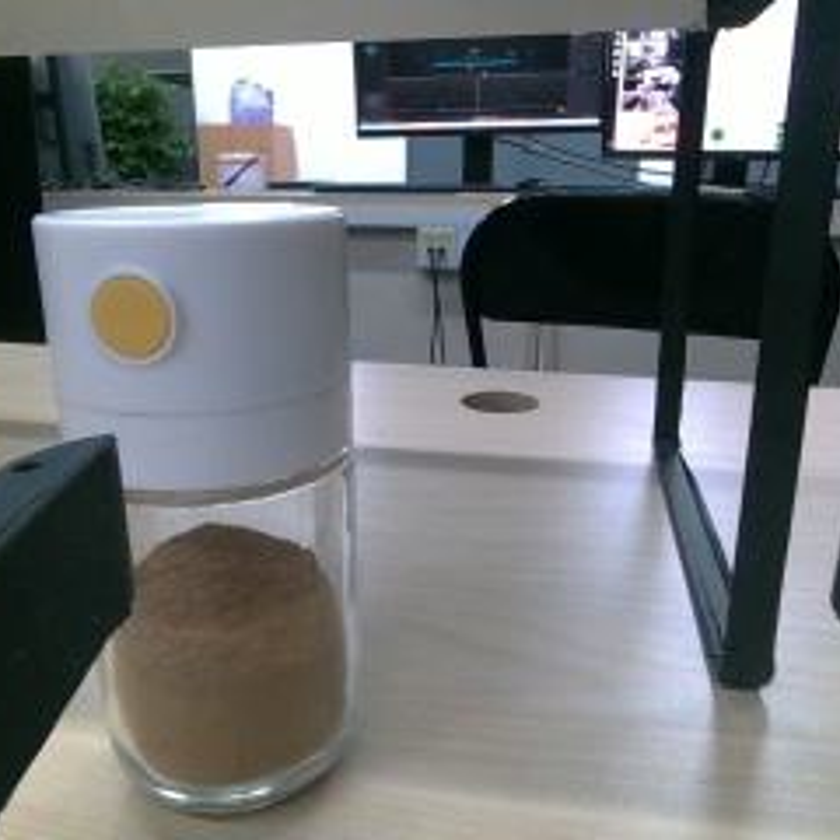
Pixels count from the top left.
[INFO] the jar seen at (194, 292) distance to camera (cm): 13
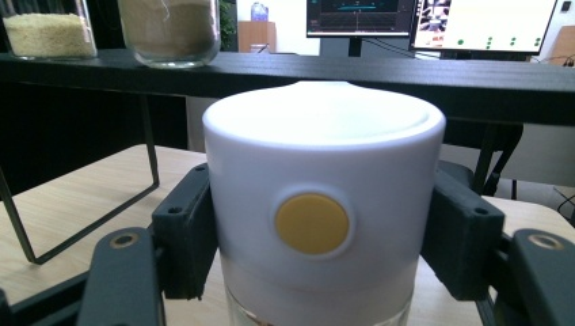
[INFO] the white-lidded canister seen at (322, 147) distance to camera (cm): 5
